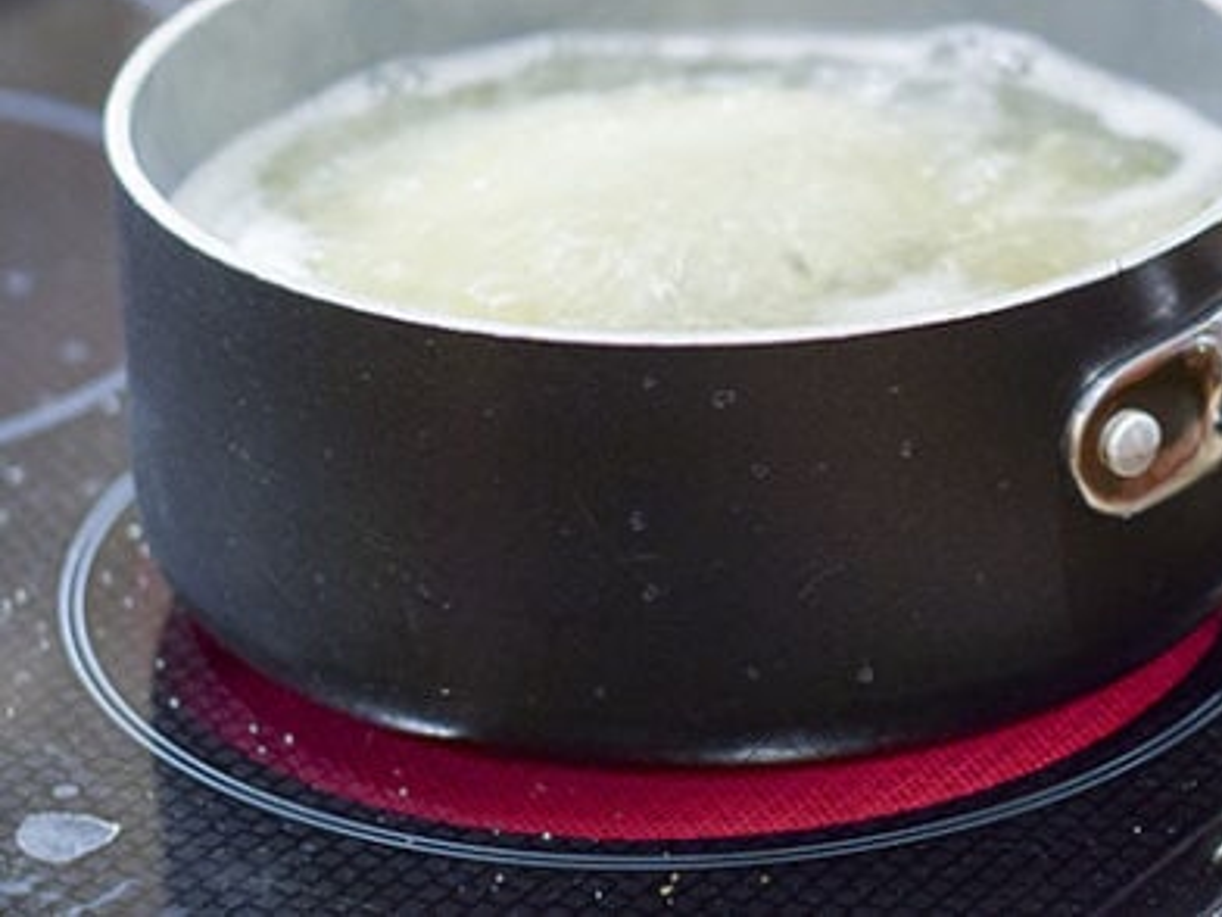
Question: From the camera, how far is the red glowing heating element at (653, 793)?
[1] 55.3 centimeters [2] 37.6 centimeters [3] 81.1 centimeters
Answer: [3] 81.1 centimeters

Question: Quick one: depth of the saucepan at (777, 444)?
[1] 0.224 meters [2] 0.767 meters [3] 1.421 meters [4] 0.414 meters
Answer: [2] 0.767 meters

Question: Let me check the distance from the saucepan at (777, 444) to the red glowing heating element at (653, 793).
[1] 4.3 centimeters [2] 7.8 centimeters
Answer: [2] 7.8 centimeters

